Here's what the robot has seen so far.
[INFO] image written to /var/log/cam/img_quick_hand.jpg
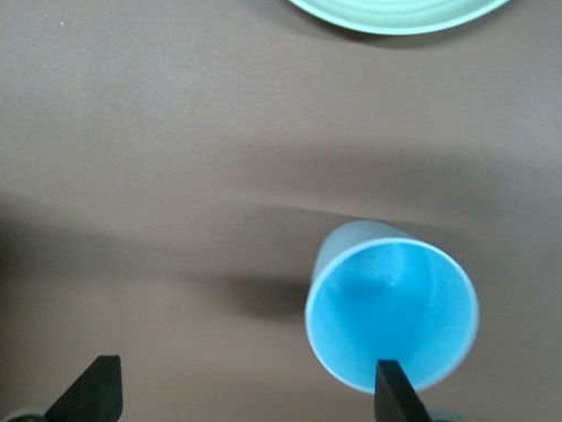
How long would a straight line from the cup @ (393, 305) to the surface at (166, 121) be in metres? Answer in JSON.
{"value_m": 0.180}
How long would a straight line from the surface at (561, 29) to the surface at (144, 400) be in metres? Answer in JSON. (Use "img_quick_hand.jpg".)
{"value_m": 0.353}
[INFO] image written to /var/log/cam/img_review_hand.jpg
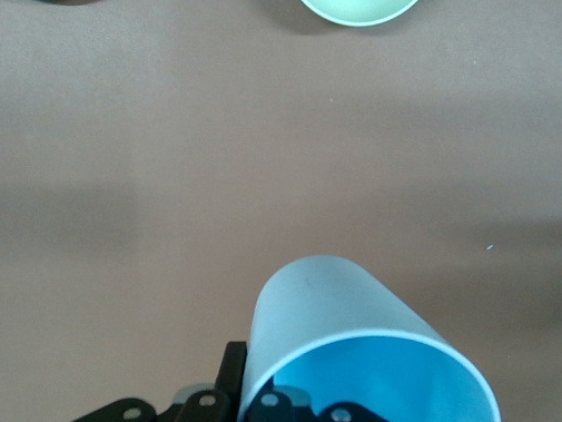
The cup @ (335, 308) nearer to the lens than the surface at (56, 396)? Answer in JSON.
{"value": true}
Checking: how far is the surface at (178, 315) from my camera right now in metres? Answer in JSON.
{"value_m": 0.486}
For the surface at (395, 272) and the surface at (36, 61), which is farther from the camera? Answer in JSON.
{"value": "surface at (395, 272)"}
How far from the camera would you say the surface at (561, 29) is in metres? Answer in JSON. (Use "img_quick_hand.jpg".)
{"value_m": 0.246}
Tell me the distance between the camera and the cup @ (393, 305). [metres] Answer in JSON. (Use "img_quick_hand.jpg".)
{"value_m": 0.269}
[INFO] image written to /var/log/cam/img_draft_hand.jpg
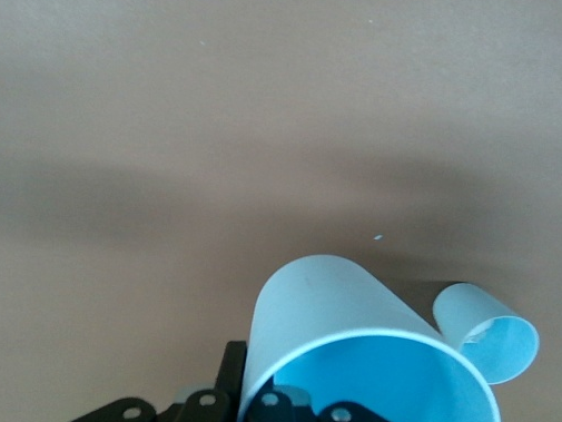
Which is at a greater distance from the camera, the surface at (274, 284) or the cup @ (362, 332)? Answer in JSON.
{"value": "surface at (274, 284)"}
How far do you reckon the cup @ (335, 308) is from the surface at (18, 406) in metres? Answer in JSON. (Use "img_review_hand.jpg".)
{"value_m": 0.543}
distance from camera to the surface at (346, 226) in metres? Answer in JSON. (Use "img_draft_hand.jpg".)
{"value_m": 0.433}
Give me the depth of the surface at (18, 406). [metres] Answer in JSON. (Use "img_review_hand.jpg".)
{"value_m": 0.508}
